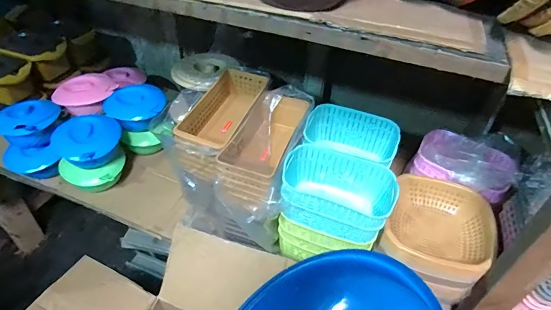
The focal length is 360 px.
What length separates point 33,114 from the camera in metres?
1.028

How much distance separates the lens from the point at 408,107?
4.089 ft

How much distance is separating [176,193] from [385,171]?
2.044 ft

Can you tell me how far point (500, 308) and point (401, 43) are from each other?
569 mm

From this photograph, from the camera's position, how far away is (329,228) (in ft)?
2.567

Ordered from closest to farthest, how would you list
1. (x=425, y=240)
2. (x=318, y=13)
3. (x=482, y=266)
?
(x=318, y=13) → (x=482, y=266) → (x=425, y=240)

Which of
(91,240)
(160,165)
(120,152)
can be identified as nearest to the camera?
(120,152)

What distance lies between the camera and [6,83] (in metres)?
1.132

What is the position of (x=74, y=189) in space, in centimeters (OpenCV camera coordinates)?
(-60.7, 10.3, 108.1)

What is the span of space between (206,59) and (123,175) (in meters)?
0.454

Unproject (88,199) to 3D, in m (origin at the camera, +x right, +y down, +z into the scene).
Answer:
(-0.572, 0.138, 1.092)

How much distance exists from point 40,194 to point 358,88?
4.604 ft

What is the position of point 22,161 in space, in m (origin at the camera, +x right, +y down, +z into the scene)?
(-0.765, 0.019, 1.082)

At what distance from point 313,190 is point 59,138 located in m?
0.753

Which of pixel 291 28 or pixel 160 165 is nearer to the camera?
pixel 291 28

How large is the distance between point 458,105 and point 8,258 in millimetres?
1868

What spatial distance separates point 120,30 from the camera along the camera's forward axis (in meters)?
1.504

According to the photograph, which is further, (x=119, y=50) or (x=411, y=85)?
(x=119, y=50)

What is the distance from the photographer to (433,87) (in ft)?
3.905

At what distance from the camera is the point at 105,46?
1.411 metres

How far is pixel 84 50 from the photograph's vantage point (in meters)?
1.335

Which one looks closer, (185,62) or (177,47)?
(185,62)

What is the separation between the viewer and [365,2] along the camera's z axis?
70.7cm
